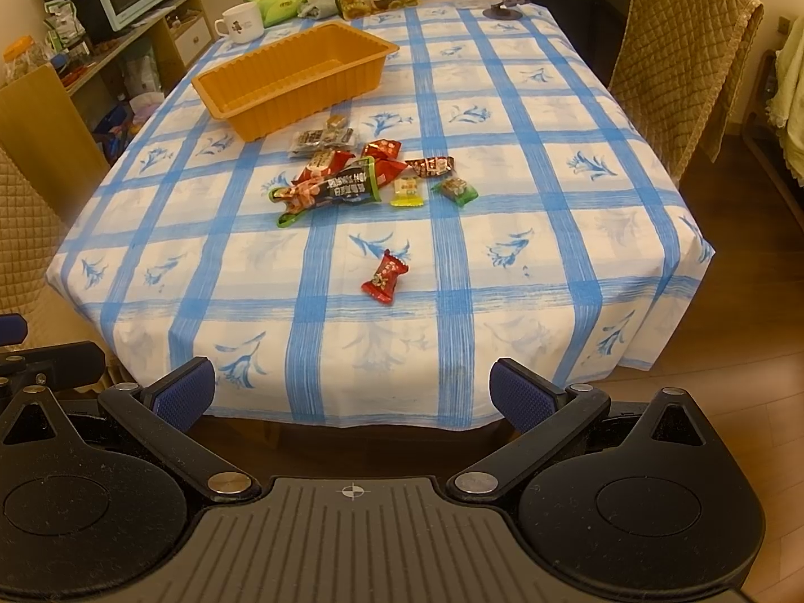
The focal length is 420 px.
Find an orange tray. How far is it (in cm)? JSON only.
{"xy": [336, 47], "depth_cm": 66.8}
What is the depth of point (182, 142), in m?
0.600
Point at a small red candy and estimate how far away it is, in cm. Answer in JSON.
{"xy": [382, 283], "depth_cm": 35.0}
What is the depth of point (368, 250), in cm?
39.1
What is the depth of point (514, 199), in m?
0.400
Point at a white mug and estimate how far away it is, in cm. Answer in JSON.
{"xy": [241, 21], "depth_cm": 81.0}
